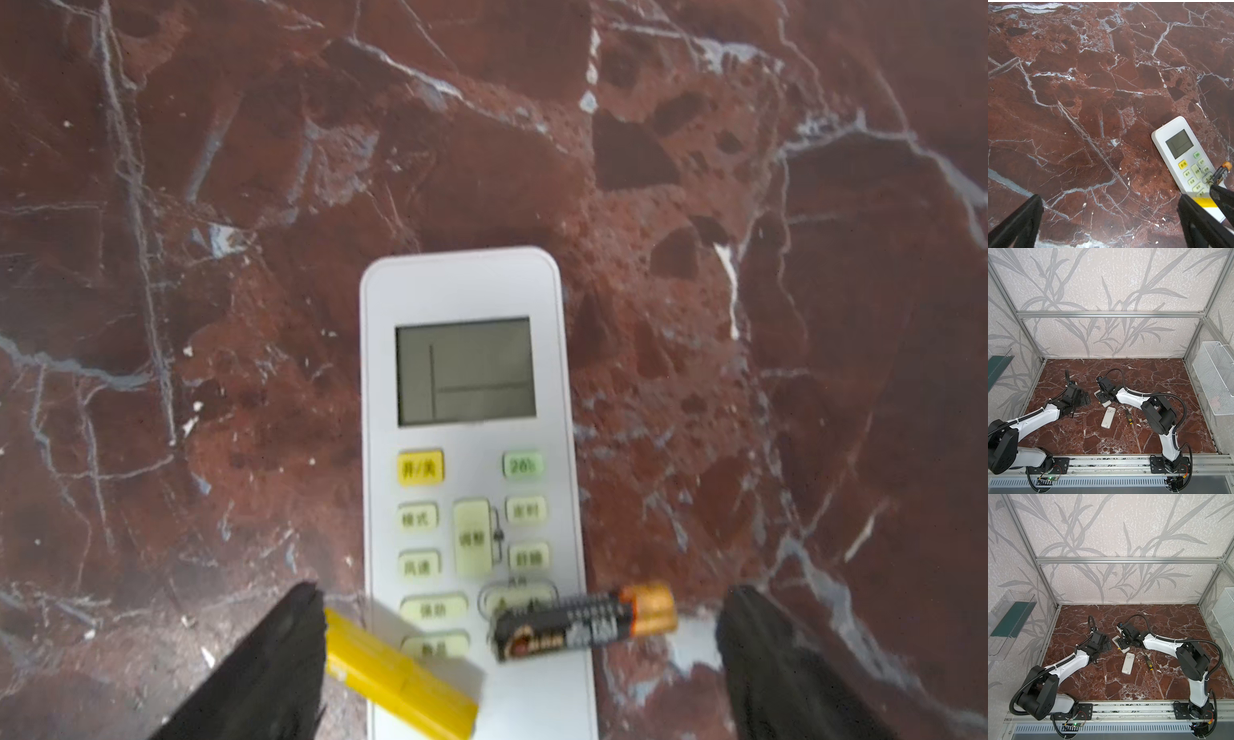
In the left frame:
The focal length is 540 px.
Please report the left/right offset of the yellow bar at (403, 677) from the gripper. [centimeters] Left 2.4 centimeters
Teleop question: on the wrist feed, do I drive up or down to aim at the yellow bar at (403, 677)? Down
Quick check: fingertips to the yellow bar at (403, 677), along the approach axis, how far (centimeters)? 1.3 centimeters
